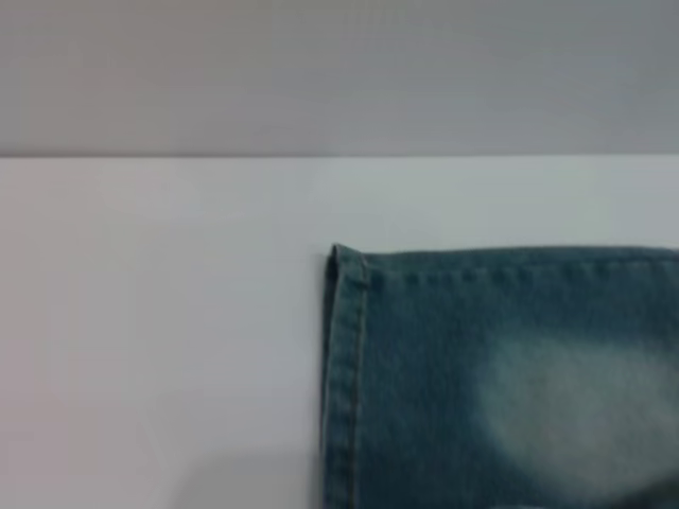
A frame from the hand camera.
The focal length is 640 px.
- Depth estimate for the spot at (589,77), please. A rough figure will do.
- About 43 cm
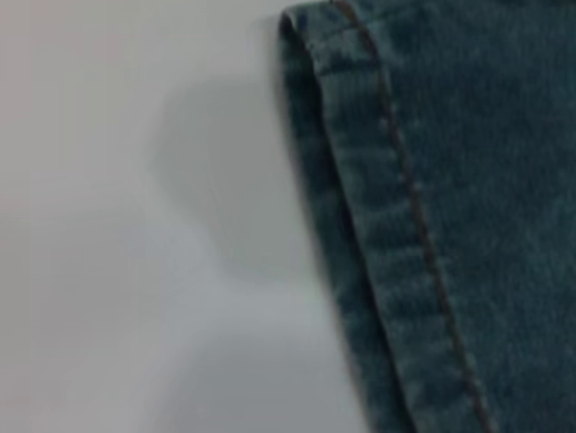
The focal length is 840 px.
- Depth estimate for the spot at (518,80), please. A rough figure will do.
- About 21 cm
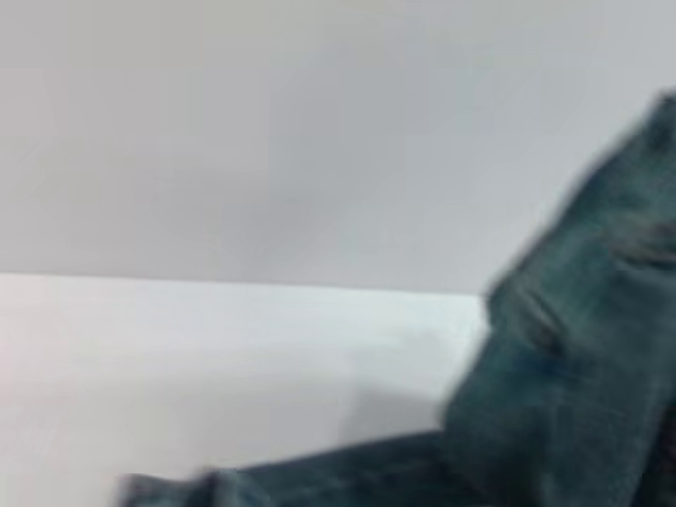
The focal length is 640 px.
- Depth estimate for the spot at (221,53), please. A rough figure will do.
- About 30 cm
